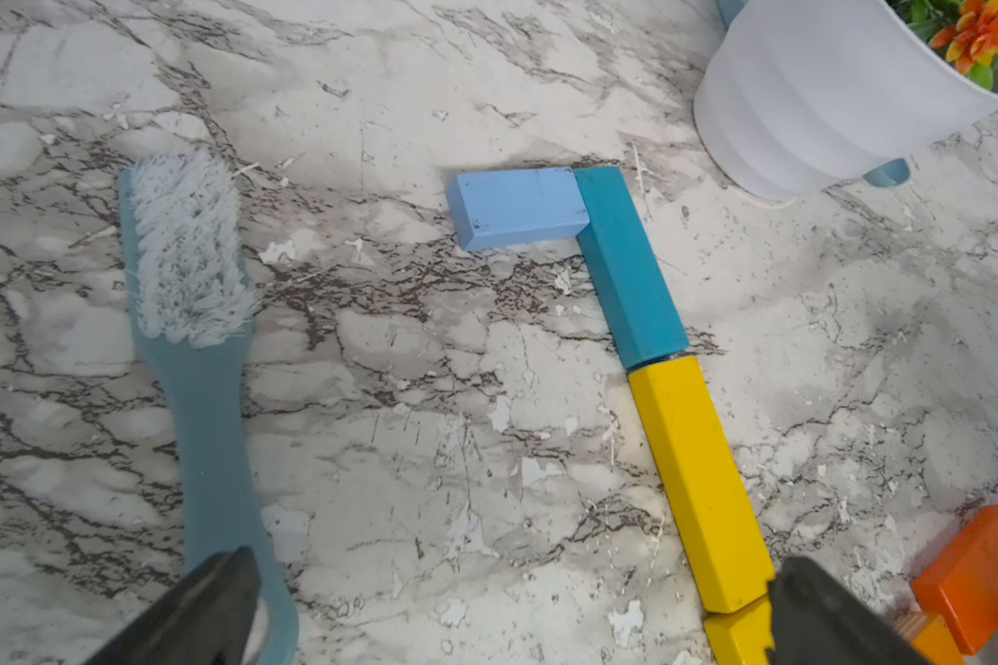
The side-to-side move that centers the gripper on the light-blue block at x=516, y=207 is 0.5 cm right.
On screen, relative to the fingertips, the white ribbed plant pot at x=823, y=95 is higher.
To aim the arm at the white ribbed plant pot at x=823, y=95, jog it 15.0 cm right and 4.0 cm up.
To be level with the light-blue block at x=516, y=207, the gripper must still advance 16.1 cm.
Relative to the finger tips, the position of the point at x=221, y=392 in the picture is higher.
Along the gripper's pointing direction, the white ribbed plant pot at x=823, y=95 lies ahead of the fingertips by 20.1 cm.
